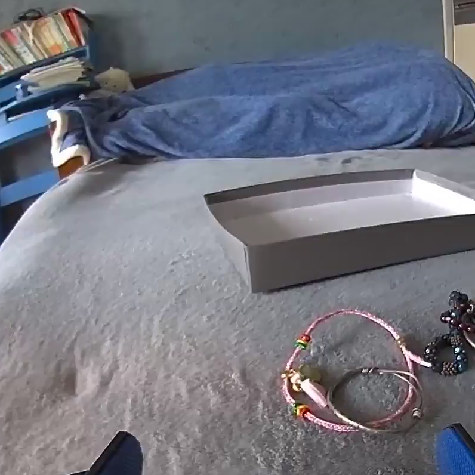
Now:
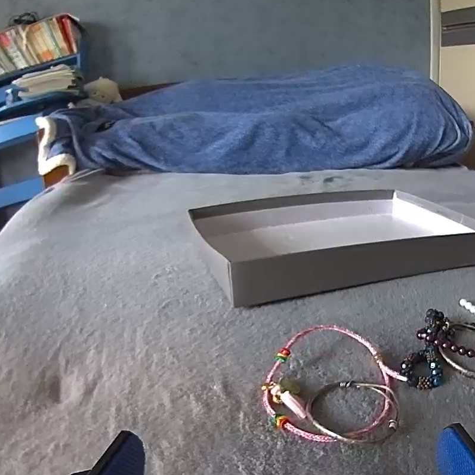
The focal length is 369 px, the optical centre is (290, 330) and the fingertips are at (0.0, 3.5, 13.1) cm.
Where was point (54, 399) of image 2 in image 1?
[69, 392]
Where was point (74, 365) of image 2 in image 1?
[90, 357]
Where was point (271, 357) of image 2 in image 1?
[291, 343]
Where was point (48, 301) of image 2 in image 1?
[64, 291]
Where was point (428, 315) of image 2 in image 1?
[451, 297]
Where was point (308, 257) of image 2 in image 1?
[328, 239]
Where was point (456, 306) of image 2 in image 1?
out of view
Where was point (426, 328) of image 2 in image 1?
[450, 311]
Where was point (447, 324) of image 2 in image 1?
[471, 307]
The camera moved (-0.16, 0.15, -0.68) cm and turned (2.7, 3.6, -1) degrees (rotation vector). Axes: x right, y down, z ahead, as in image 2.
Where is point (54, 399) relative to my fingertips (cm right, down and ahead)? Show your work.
In image 1: (69, 392)
Lens distortion: too large to triangulate
Depth by eye ≈ 17.8 cm
Right of the camera ≈ -13.6 cm
Down from the camera ≈ 4.0 cm
From the fingertips = (right, down, depth) − fingertips = (-13.6, 4.0, 17.8) − (0.0, 3.5, 13.1) = (-13.6, 0.5, 4.7) cm
Between the fingers? no
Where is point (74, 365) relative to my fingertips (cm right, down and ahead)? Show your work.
In image 1: (90, 357)
Lens distortion: too large to triangulate
Depth by eye ≈ 20.7 cm
Right of the camera ≈ -13.9 cm
Down from the camera ≈ 2.2 cm
From the fingertips = (right, down, depth) − fingertips = (-13.9, 2.2, 20.7) − (0.0, 3.5, 13.1) = (-13.9, -1.3, 7.6) cm
Between the fingers? no
